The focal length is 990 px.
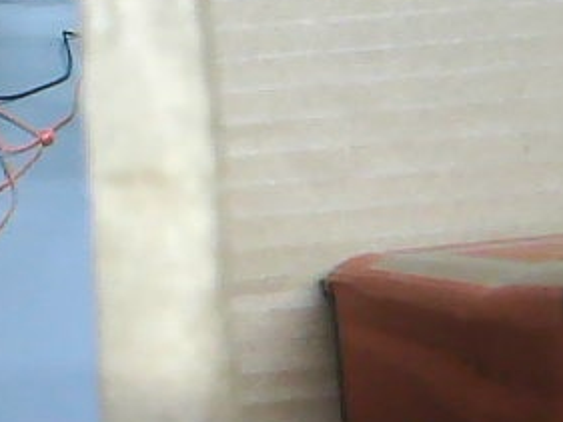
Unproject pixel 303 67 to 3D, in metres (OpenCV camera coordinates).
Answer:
(0.005, -0.037, 0.256)

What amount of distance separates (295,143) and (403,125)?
2.7cm

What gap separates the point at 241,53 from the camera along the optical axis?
26.1 centimetres

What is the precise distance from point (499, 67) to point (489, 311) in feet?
0.40

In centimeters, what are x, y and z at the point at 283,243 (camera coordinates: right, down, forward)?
(0.1, 0.8, 25.8)

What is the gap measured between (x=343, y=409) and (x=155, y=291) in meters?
0.17

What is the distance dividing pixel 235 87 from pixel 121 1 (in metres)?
0.18

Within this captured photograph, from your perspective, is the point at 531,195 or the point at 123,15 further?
the point at 531,195

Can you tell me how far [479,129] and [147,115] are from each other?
0.19 meters

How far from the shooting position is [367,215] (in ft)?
0.83

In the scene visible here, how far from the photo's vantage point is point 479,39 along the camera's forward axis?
259 millimetres

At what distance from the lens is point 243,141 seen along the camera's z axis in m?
0.26

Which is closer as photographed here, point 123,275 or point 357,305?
point 123,275

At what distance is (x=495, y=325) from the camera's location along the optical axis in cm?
15.0

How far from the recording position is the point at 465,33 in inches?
10.18

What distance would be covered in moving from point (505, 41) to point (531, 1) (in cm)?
1.4

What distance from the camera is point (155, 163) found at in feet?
0.27

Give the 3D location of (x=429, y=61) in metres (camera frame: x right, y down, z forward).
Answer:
(0.036, -0.037, 0.255)

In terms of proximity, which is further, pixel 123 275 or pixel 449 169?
pixel 449 169

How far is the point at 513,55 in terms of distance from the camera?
10.34 inches

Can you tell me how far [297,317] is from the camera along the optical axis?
0.835 feet
